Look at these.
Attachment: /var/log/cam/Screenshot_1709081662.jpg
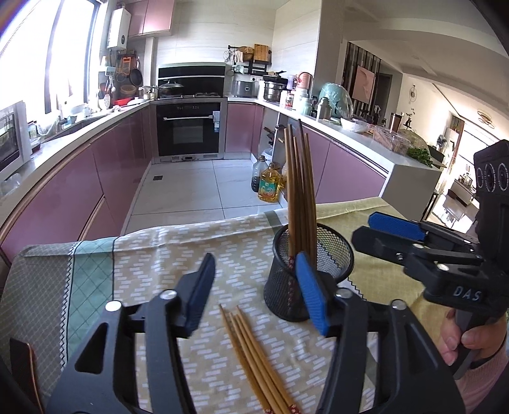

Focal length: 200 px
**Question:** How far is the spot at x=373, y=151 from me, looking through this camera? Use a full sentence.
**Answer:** The distance between the lens and the spot at x=373, y=151 is 0.66 m.

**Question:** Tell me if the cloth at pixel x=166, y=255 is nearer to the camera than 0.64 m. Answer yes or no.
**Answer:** Yes.

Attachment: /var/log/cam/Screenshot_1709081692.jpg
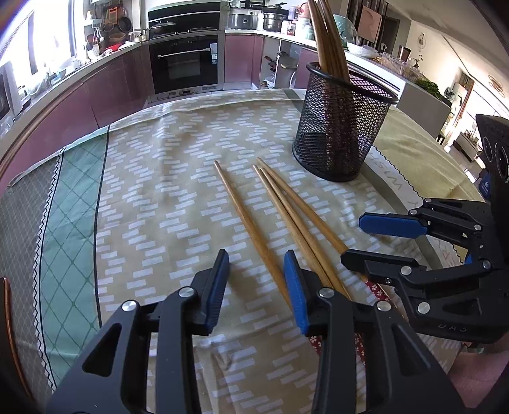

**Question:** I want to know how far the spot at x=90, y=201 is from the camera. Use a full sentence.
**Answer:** The distance between the lens and the spot at x=90, y=201 is 0.14 m.

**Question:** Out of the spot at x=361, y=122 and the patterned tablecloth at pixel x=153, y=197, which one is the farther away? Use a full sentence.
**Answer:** In terms of distance to the camera, between the spot at x=361, y=122 and the patterned tablecloth at pixel x=153, y=197 the larger belongs to the patterned tablecloth at pixel x=153, y=197.

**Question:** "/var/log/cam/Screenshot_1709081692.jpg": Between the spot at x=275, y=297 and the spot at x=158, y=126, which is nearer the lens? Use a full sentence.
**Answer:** Measured from the camera, the closer of the spot at x=158, y=126 and the spot at x=275, y=297 is the spot at x=275, y=297.

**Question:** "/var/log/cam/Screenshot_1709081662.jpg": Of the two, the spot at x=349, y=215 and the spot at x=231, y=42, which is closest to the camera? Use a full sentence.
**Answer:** Looking at the spot at x=349, y=215 and the spot at x=231, y=42, what sits nearer the lens is the spot at x=349, y=215.

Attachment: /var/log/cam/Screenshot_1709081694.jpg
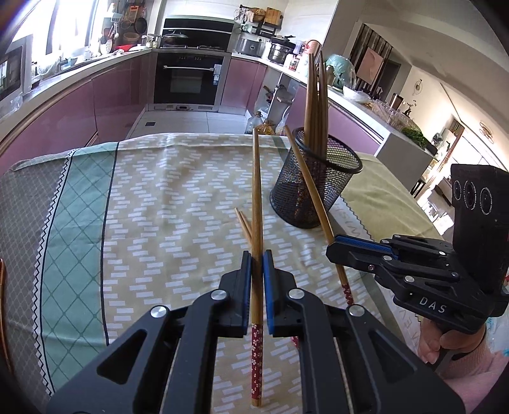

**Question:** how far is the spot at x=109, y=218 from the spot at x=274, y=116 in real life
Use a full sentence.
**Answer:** The spot at x=109, y=218 lies at a distance from the spot at x=274, y=116 of about 1.72 m.

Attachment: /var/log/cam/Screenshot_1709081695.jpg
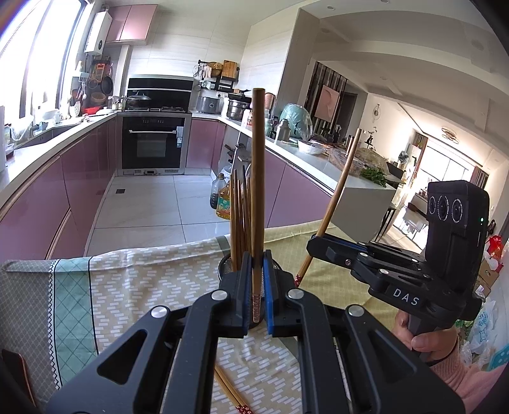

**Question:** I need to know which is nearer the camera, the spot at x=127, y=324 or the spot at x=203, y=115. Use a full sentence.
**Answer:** The nearer to the camera, of the spot at x=127, y=324 and the spot at x=203, y=115, is the spot at x=127, y=324.

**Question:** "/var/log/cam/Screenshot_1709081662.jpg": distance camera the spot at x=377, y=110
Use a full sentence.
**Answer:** The depth of the spot at x=377, y=110 is 2.09 m.

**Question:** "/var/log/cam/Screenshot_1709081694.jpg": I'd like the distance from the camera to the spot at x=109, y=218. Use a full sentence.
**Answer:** Measured from the camera, the spot at x=109, y=218 is 0.17 m away.

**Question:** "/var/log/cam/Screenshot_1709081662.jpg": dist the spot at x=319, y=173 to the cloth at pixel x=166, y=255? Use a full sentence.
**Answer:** Taking depth into account, the spot at x=319, y=173 and the cloth at pixel x=166, y=255 are 1.01 m apart.

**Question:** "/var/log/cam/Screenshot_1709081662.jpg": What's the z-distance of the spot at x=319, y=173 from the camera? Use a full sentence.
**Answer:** The camera is separated from the spot at x=319, y=173 by 1.09 m.

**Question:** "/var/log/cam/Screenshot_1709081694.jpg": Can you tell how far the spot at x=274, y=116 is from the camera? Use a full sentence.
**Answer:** The spot at x=274, y=116 sits 1.64 m from the camera.

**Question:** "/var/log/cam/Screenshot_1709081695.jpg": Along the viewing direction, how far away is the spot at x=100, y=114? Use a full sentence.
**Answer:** The estimated depth of the spot at x=100, y=114 from the camera is 1.33 m.

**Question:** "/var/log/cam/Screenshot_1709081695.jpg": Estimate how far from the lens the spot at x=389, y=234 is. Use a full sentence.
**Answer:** The spot at x=389, y=234 has a depth from the camera of 3.19 m.

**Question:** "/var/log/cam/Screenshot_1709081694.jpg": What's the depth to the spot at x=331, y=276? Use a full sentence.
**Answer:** The spot at x=331, y=276 sits 0.20 m from the camera.

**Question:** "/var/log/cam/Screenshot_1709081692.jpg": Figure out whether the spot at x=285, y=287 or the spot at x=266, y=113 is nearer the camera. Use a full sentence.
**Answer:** Measured from the camera, the closer of the spot at x=266, y=113 and the spot at x=285, y=287 is the spot at x=285, y=287.

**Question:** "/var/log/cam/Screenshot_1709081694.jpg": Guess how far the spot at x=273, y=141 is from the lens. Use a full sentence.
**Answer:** The depth of the spot at x=273, y=141 is 0.35 m.

